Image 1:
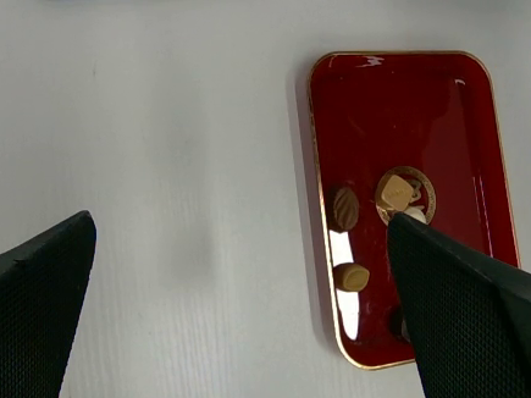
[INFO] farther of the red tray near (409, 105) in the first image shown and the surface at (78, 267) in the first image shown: red tray near (409, 105) in the first image shown
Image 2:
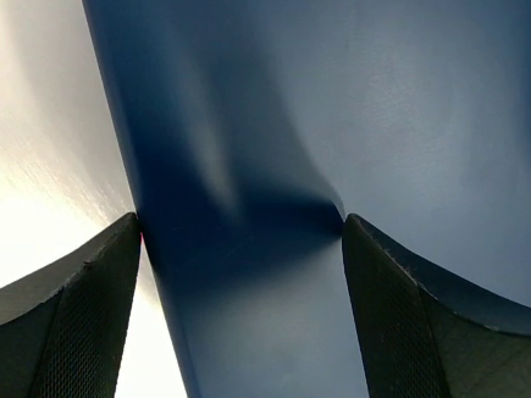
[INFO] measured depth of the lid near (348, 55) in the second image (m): 0.137
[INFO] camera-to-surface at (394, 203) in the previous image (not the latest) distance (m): 0.377
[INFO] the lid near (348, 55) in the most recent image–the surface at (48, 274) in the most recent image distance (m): 0.097
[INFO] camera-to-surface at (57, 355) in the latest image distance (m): 0.084
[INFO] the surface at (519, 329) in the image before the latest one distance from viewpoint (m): 0.082
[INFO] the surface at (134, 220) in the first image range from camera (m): 0.336
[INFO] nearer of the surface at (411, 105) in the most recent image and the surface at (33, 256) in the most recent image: surface at (411, 105) in the most recent image
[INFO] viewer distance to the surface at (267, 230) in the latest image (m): 0.145
